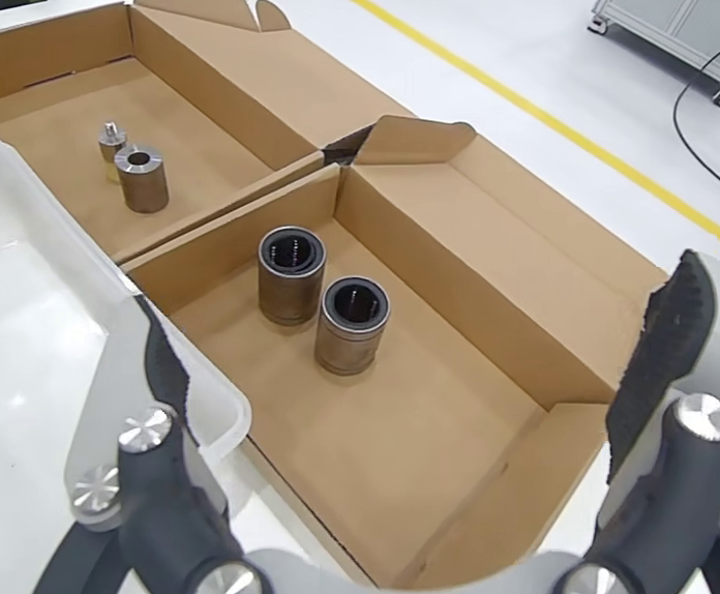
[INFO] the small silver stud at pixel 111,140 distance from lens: 47.5 centimetres
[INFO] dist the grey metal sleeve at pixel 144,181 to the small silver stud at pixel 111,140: 5.7 centimetres
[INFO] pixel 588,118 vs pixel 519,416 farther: pixel 588,118
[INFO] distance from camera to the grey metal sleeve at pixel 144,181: 46.0 centimetres
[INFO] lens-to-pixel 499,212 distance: 57.7 centimetres
